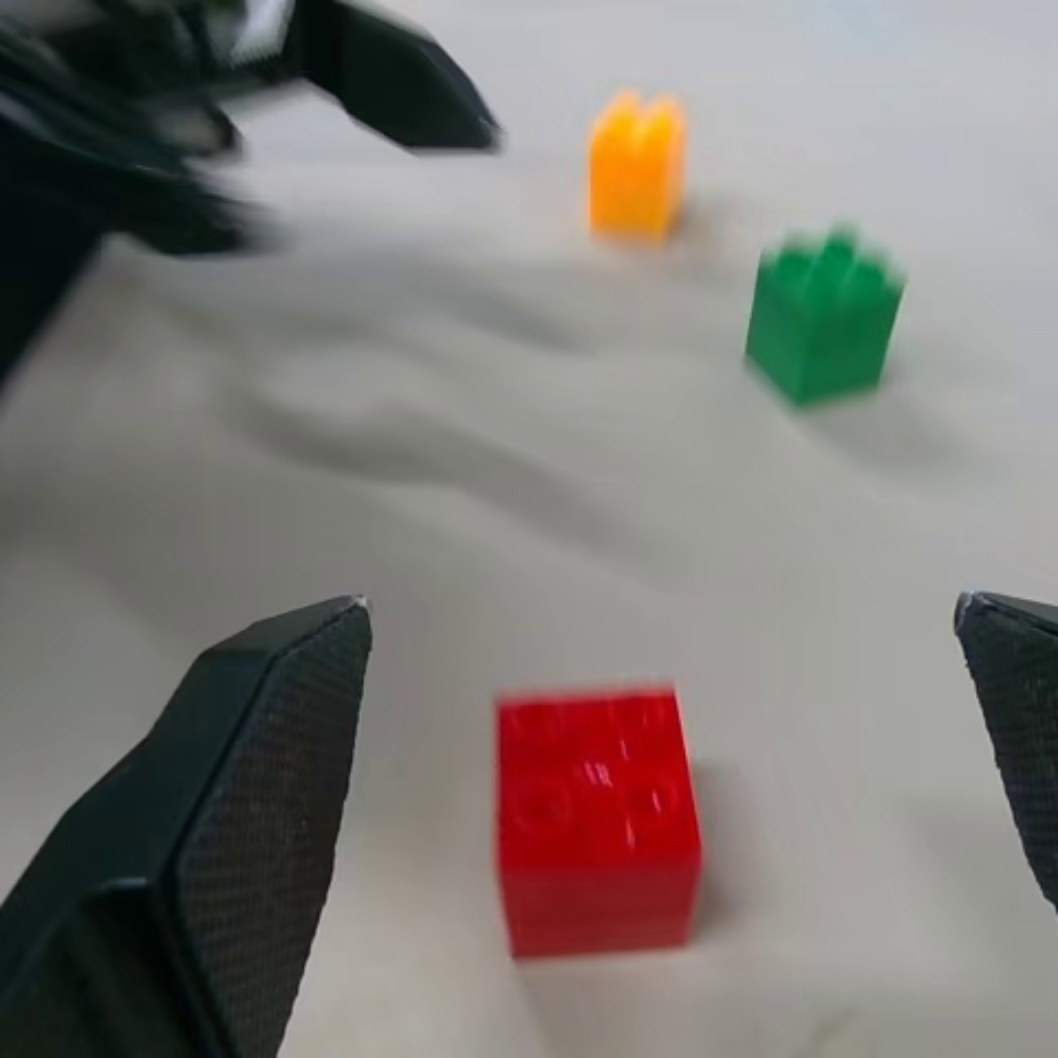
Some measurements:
1. Tell me how wide the red cube is. Report lengths in inches.
about 1.2 inches
2. How far back from the lens is the red cube, in inches?
about 5.2 inches
3. Work out how long the red cube is. Report lengths in inches.
about 1.8 inches
